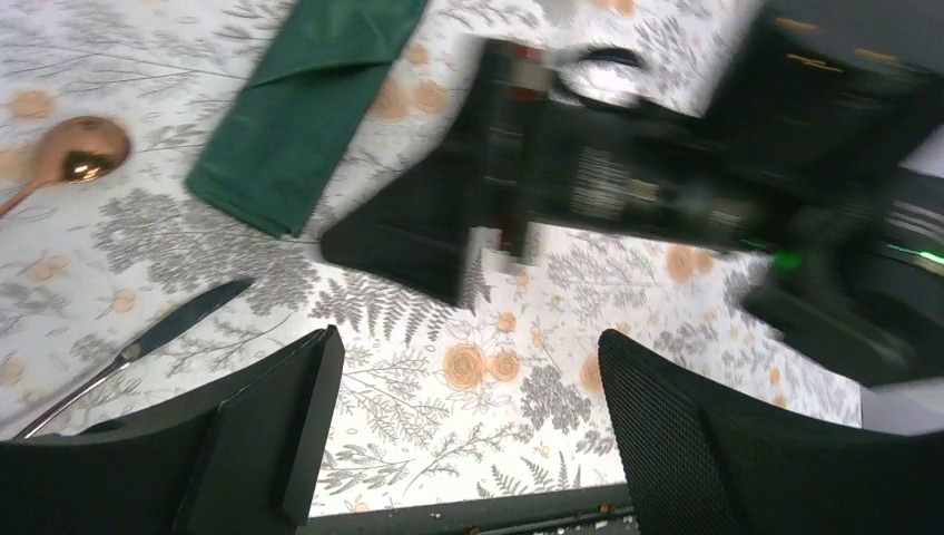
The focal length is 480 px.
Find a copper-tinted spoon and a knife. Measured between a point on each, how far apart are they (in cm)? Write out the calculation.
Copper-tinted spoon: pixel (67, 151), depth ≈ 29.8 cm
Knife: pixel (167, 330), depth ≈ 32.0 cm
Difference across the image ≈ 12.6 cm
Depth difference = 32.0 − 29.8 = 2.2 cm
Total distance = √(difference across the image² + depth difference²) = √(12.6² + 2.2²) = 12.8 cm
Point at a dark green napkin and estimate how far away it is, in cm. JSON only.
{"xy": [301, 112], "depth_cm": 35.6}
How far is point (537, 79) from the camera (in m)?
0.177
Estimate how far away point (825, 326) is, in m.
0.180
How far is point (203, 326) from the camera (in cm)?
33.2
